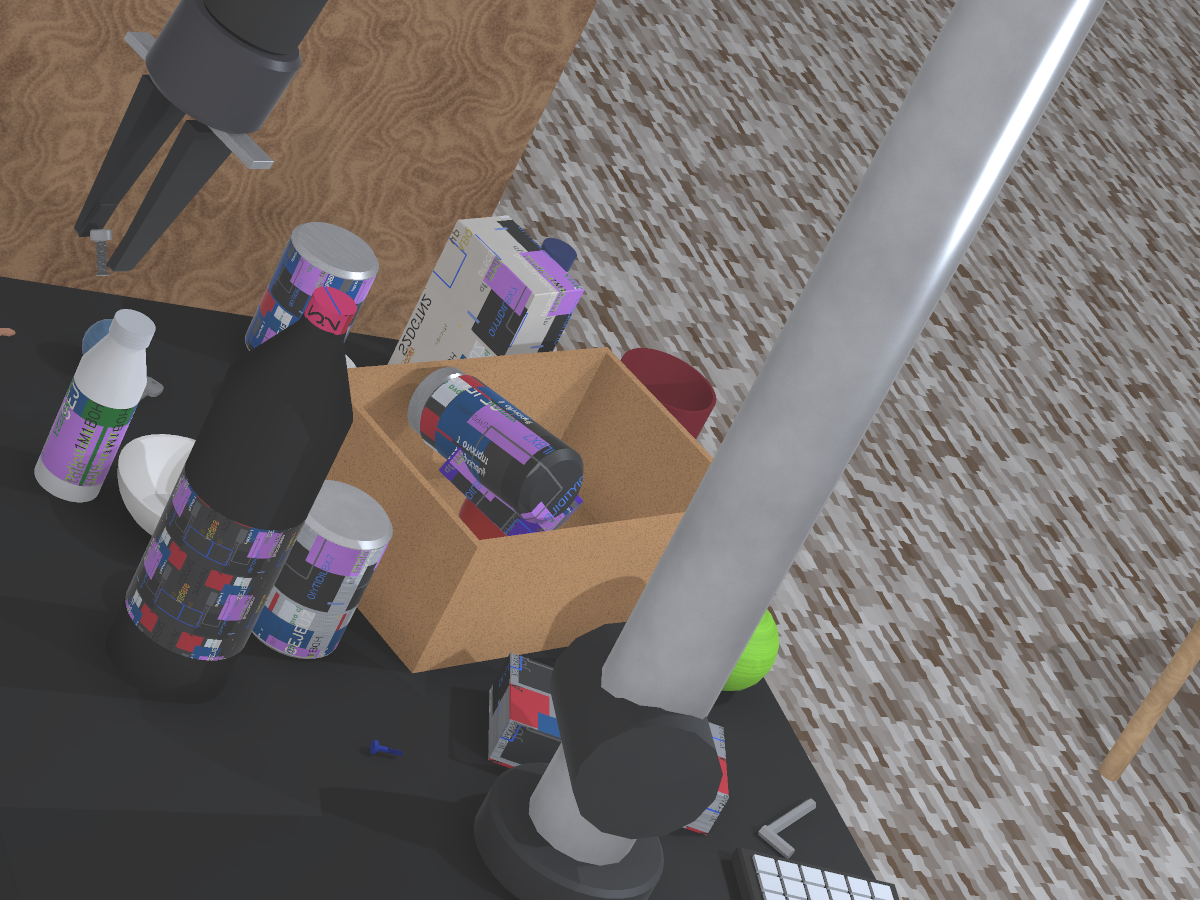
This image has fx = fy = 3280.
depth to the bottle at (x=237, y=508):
2.13 m
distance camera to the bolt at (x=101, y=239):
1.90 m
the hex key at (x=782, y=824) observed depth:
2.39 m
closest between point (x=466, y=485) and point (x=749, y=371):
point (x=466, y=485)
